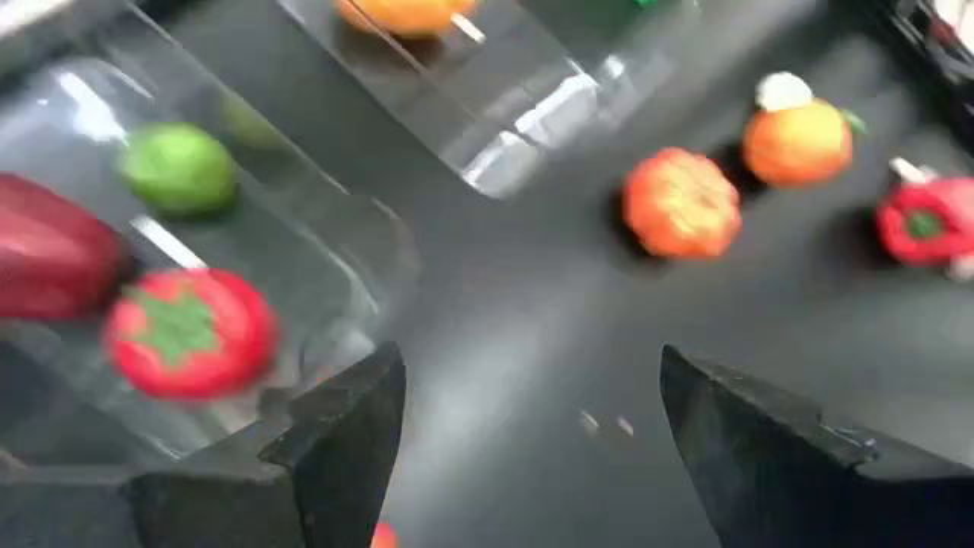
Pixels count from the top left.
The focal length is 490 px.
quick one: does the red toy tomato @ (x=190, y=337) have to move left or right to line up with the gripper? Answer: right
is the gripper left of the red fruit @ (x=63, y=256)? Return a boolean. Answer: false
